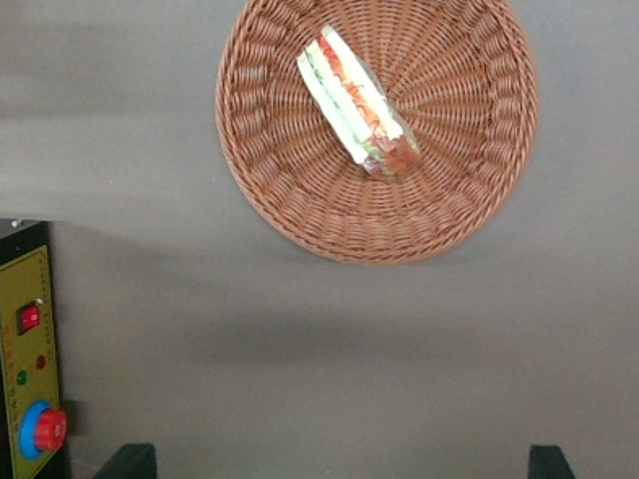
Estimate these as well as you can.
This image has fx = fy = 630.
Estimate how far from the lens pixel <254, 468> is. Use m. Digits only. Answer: 0.734
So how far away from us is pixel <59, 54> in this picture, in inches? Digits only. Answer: 25.5
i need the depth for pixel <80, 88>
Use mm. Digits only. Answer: 653
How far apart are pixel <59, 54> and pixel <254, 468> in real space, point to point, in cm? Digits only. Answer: 48.6
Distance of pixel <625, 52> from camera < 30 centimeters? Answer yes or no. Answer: no
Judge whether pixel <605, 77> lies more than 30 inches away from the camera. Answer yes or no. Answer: no
